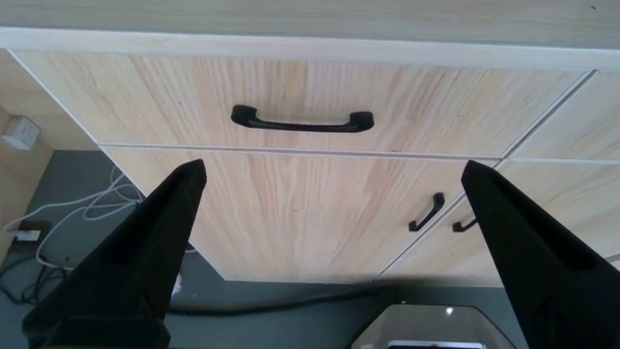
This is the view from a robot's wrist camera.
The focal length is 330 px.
Prompt: For the log: distance between point 300,285 and point 125,289, in centimeters? A rough figure will do. Digits only.
Response: 97

Prompt: For the log: distance between point 334,274 and point 64,136, in centimeters? A rough figure will do. Digits only.
Response: 94

Prompt: For the log: distance between point 576,26 and point 572,334, in centimeters? A rough figure will do. Digits only.
Response: 26

Prompt: Compute the depth of point 420,251 in camera coordinates. Use centimeters. A rough figure will do. Digits only.
Response: 68

Prompt: Point 125,289 closer than point 576,26? (Y/N)
Response: Y.

Prompt: How far away from the viewer does point 334,274 sit, in centimeters? A rough figure will do. Digits only.
Response: 87

Prompt: Depth estimate for point 64,136, please. Use centimeters. A rough figure will do. Digits only.
Response: 108

